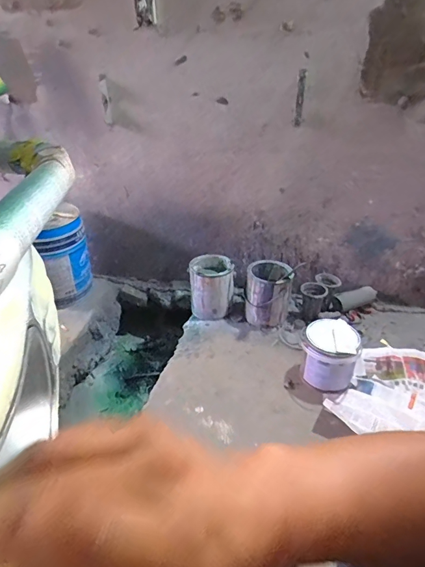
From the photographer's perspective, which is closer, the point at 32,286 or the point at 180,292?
the point at 32,286

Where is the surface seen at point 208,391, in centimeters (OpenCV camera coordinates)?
(-1.0, 31.4, 114.3)

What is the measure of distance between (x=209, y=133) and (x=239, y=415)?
93.7cm

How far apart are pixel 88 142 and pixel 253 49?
2.239 feet

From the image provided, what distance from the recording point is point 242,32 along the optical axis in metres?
1.23

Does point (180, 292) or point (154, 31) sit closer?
point (154, 31)

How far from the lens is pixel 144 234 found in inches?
65.16

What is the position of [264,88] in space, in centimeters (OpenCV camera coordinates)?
(18.4, -68.6, 138.9)

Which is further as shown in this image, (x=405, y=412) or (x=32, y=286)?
(x=405, y=412)

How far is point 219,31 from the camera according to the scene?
48.72 inches

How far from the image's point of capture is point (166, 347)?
5.702ft

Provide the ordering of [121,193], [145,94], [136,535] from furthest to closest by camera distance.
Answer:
[121,193]
[145,94]
[136,535]

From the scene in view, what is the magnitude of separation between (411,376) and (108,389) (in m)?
1.02

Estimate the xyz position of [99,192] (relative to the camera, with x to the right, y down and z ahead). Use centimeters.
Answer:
(-45.9, -36.7, 159.6)

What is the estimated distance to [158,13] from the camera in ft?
3.94

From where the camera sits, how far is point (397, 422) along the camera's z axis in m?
1.04

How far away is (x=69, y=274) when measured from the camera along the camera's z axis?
4.965 ft

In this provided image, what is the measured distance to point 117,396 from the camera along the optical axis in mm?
1427

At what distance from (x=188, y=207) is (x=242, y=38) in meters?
0.60

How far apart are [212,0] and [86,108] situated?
56.2 cm

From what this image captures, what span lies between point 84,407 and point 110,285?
53.0 centimetres

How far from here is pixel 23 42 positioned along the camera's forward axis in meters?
1.36

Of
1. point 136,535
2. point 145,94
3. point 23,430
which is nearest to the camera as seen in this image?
point 136,535
